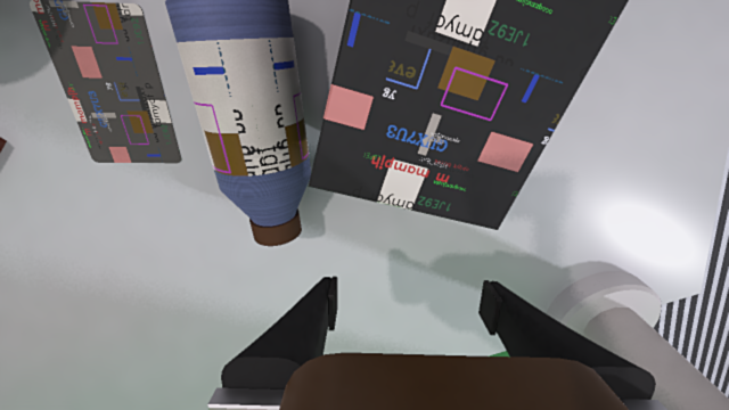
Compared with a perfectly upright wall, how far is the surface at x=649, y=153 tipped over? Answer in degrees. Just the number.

90

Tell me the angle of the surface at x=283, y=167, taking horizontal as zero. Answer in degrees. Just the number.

37

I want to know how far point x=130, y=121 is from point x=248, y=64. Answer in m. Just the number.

0.11

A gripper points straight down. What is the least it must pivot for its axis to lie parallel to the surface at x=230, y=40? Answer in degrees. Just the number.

79

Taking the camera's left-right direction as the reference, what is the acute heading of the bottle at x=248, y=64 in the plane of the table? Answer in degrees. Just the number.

88

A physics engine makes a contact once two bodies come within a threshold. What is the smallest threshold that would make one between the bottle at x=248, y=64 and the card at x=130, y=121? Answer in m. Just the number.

0.03

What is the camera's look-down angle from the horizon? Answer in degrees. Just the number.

62

